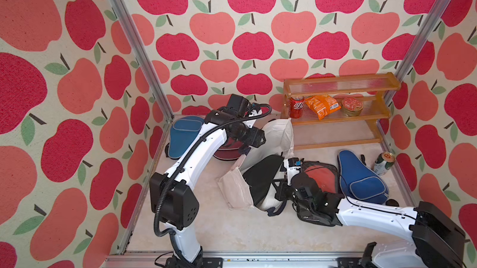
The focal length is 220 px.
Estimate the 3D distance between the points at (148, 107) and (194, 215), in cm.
75.2
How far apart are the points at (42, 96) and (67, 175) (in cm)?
22.1
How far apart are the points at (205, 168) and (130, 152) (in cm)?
54.9
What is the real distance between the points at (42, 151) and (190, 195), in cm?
40.7
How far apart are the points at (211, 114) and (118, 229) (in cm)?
64.1
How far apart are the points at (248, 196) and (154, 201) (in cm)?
30.3
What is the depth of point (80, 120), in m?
0.660
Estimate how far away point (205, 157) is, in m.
0.529
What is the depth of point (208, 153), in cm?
55.1
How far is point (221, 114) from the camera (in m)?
0.612
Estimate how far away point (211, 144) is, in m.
0.547
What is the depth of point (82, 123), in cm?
67.1
